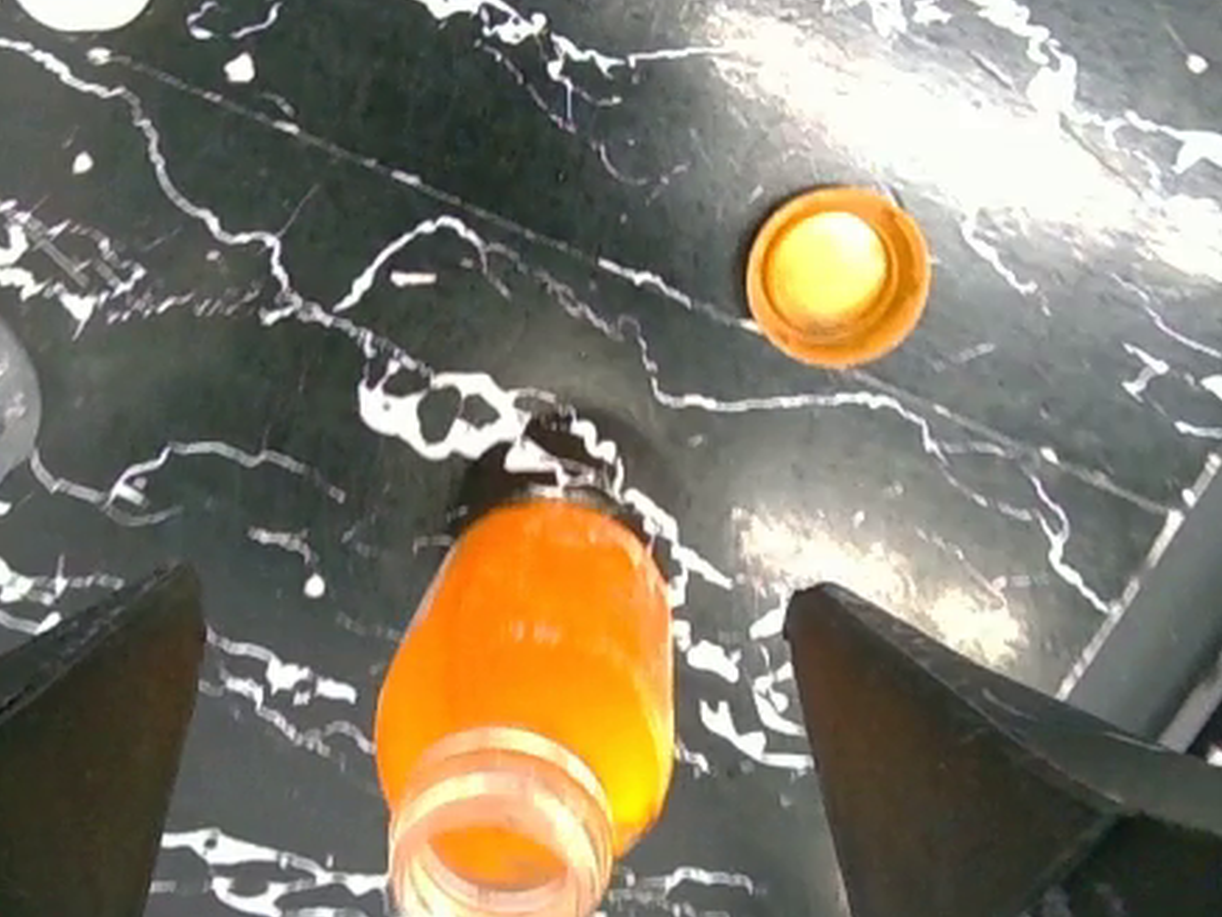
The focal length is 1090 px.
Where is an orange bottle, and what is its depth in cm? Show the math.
Location: (527, 694)
Edges: (378, 721), (672, 721)
Apparent size = 672 - 378 = 294 px
Real size ≈ 6.0 cm
Distance from the camera = focal length · real size / apparent size = 1090 · 6.0 / 294 = 22.2 cm
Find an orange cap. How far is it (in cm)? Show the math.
Location: (837, 261)
Edges: (748, 278), (929, 278)
Apparent size = 929 - 748 = 181 px
Real size ≈ 4.1 cm
Distance from the camera = focal length · real size / apparent size = 1090 · 4.1 / 181 = 24.7 cm
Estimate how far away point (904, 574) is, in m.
0.28
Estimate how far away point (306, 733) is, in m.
0.32
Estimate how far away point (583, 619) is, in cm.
22.4
